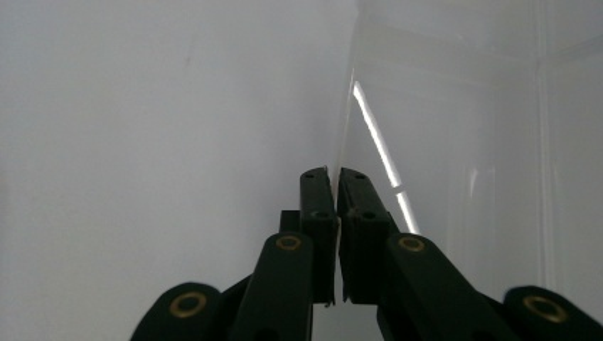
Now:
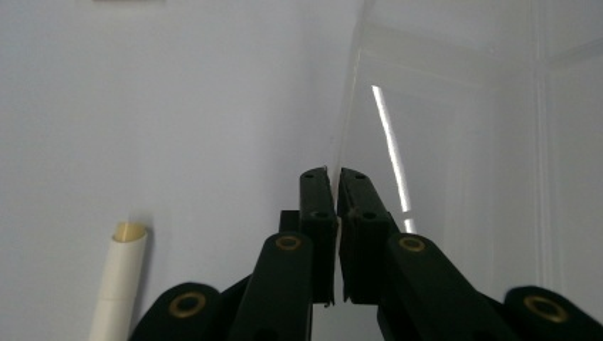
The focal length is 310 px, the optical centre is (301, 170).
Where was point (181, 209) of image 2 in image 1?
[15, 157]
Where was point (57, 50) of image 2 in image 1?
out of view
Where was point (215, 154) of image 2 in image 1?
[50, 93]
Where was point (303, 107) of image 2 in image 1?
[149, 30]
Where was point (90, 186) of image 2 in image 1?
out of view
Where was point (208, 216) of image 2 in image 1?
[49, 160]
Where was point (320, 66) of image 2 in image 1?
out of view
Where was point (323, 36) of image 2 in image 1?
out of view
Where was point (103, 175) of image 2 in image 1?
out of view
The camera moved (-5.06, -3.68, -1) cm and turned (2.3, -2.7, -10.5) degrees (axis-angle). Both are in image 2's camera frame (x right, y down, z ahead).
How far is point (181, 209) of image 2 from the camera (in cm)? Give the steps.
In image 1: (15, 157)
Lens distortion: small
With the camera's turn undone = (15, 157) rotated by (-2.3, 2.7, 10.5) degrees = (48, 121)
Parallax in x = 48 - 181 = -133 px
Pixels from centre = 48 - 301 = -253 px
Depth = (focal length · move right - pixels from centre · move ahead) / parallax = (310 · (-5.06) - (-253) · (-1)) / (-133) = (-1568.6 - 253) / (-133) = -1821.6 / (-133) = 13.7 cm
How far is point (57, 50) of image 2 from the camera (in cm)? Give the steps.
In image 1: out of view, so can't triangulate
Depth ≈ 14.5 cm
